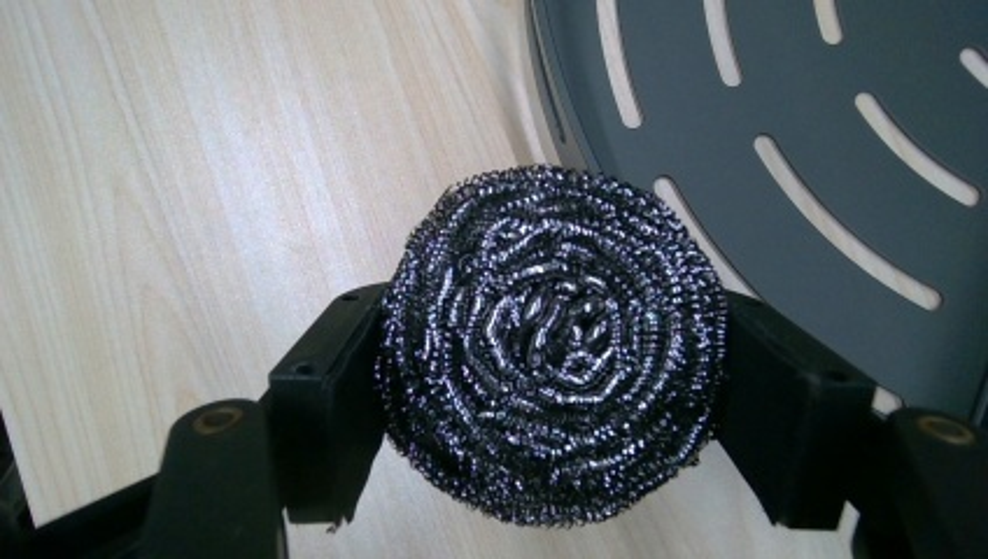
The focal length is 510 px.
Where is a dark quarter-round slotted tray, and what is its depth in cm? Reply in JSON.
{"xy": [819, 150], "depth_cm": 18.7}
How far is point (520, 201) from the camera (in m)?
0.083
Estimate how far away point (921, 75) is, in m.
0.186
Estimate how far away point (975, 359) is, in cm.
18.0
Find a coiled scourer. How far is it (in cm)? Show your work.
Pixel: (551, 373)
Endpoints: (533, 522), (570, 170)
Span in pixels = sqrt((570 - 533)^2 + (522 - 170)^2) = 354 px
Physical span ≈ 5.7 cm
Depth = focal length * physical span / span in pixels = 510 * 5.7 / 354 = 8.2 cm
